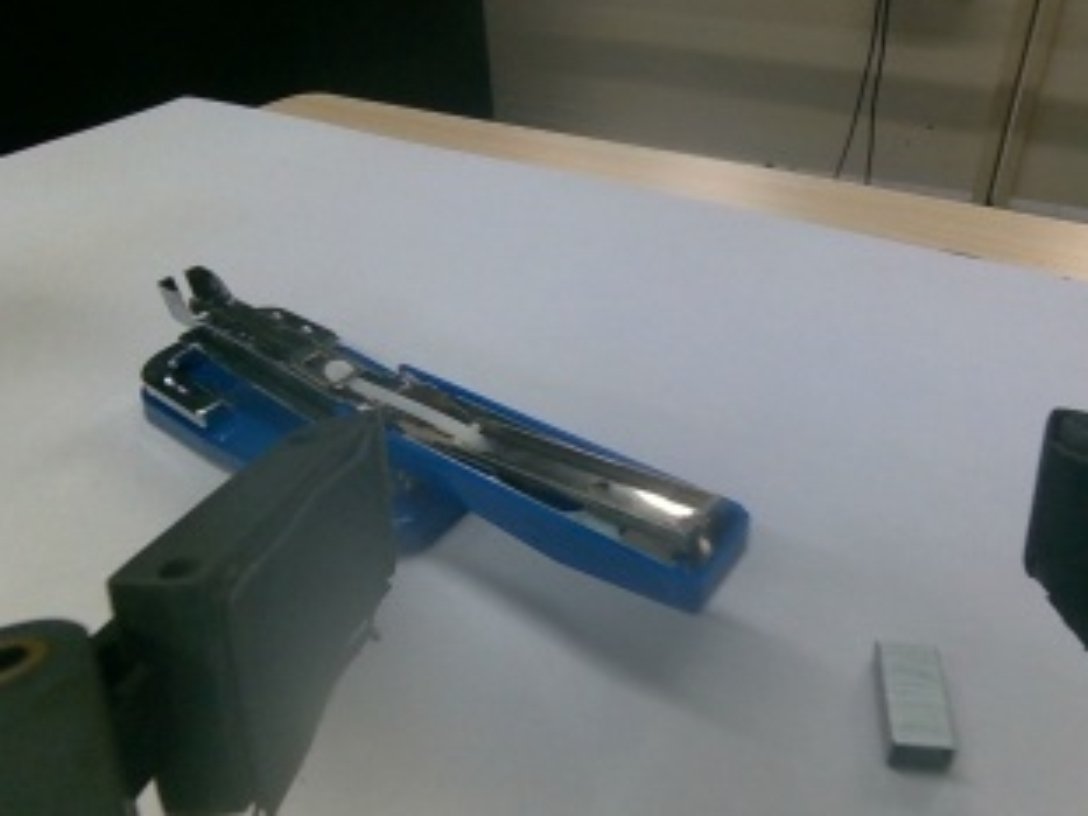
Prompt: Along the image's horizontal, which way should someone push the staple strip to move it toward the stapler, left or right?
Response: left

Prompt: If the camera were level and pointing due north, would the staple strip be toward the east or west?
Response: east

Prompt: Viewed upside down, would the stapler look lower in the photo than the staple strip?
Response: yes

